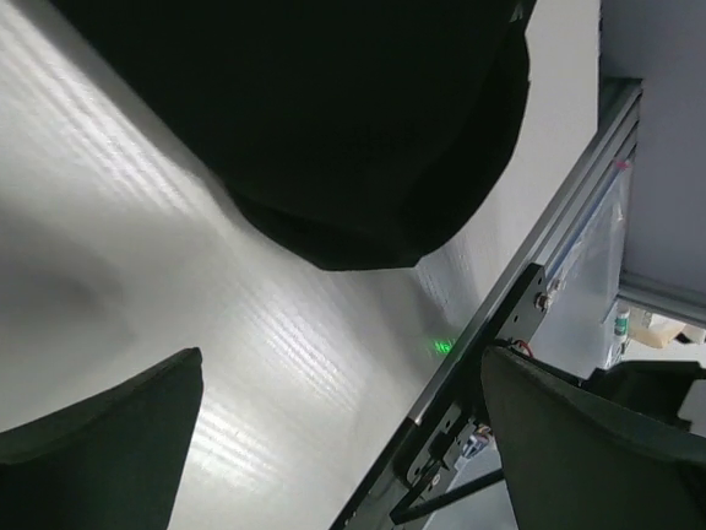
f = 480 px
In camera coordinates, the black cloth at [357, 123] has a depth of 16.1 centimeters.
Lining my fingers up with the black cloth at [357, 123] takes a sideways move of 0.6 centimeters right.
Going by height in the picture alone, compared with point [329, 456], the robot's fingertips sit higher.
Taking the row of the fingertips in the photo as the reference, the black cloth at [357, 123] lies above it.
